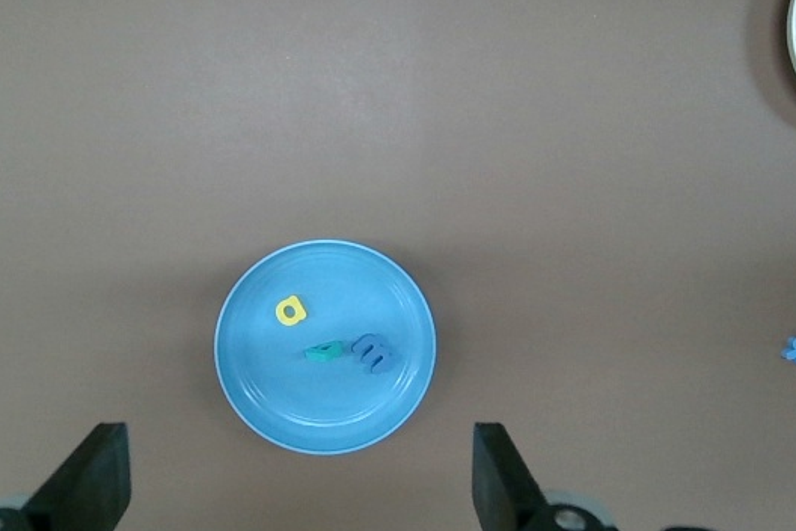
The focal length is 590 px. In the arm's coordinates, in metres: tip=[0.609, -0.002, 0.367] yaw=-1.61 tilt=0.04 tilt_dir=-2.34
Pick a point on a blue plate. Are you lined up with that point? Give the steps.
Blue plate: at (306, 397)
Where the gripper would land: (316, 240)
Offset right in the image ≈ -0.014 m
Offset up in the image ≈ -0.150 m
Image right, in the arm's axes = (cos(yaw), sin(yaw)) = (cos(-1.61), sin(-1.61)) = (-0.039, -0.999)
Image up, in the arm's axes = (-sin(yaw), cos(yaw)) = (0.999, -0.039)
Move = offset right × image right + offset up × image up = -0.014 × (-0.039, -0.999) + (-0.150) × (0.999, -0.039) = (-0.149, 0.020) m
Goal = tip + move = (0.609, -0.002) + (-0.149, 0.020) = (0.460, 0.018) m
Length of the move = √((-0.149)² + 0.020²) = 0.150 m
Lined up (within 0.02 m)? 0.150 ≥ 0.02, so no
